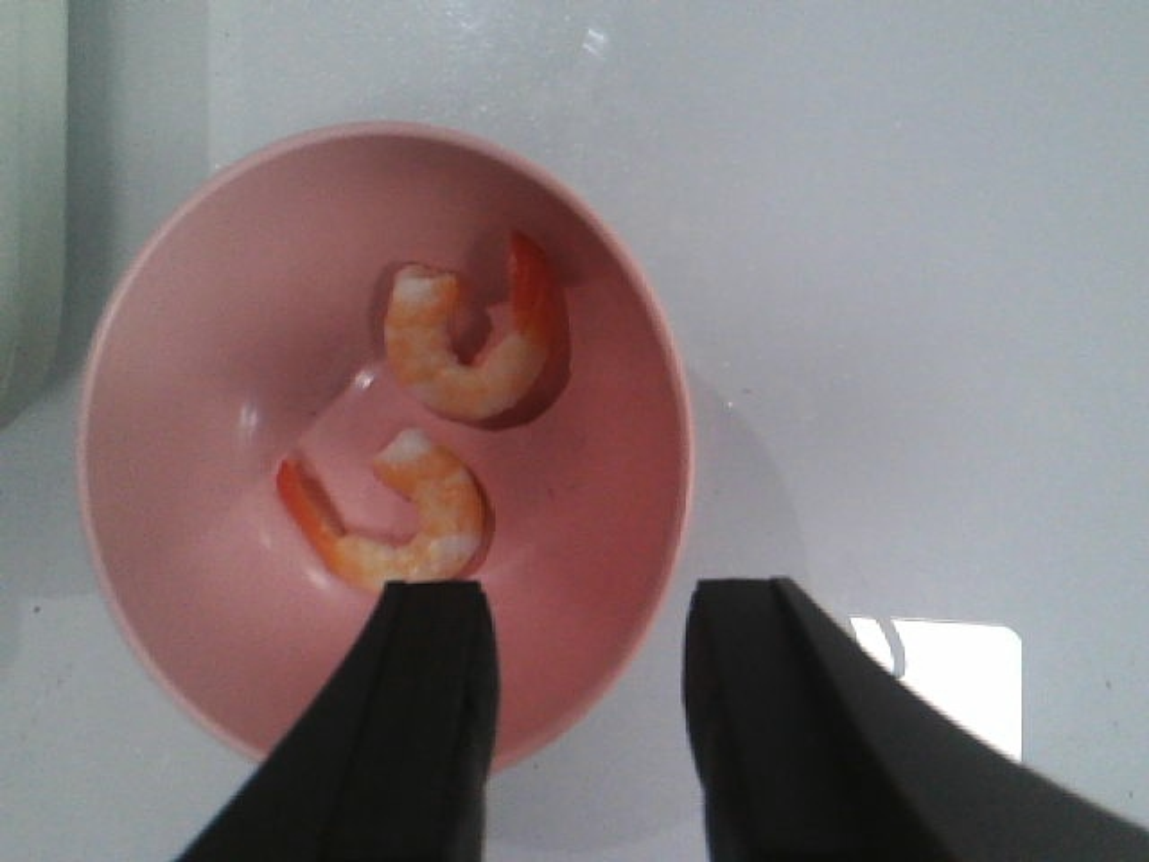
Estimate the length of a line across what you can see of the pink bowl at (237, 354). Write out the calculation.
Physical span ≈ 13.4 cm
Edges: (81, 426), (689, 458)
Span in pixels = √((689 - 81)² + (458 - 426)²) = 609 px
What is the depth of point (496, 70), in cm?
24.5
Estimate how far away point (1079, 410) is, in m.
0.218
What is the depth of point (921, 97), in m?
0.225
